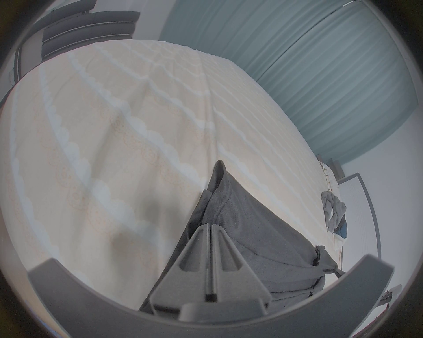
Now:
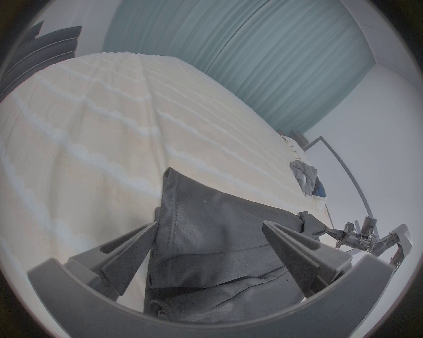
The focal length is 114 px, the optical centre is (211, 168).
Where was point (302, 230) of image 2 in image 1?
[315, 264]
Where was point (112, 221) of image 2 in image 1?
[154, 198]
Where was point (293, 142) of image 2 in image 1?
[329, 172]
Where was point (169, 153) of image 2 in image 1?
[218, 150]
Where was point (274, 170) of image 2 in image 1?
[305, 195]
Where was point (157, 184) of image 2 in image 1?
[204, 176]
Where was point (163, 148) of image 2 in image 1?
[215, 145]
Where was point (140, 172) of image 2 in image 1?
[190, 160]
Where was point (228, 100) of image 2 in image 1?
[275, 113]
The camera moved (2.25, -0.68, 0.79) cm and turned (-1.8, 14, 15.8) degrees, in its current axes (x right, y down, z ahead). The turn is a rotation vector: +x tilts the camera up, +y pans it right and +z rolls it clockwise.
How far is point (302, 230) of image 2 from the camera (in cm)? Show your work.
In image 1: (315, 264)
Lens distortion: too large to triangulate
Depth by eye ≈ 25.7 cm
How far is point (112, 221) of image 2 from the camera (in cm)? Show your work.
In image 1: (154, 198)
Lens distortion: too large to triangulate
Depth by eye ≈ 7.7 cm
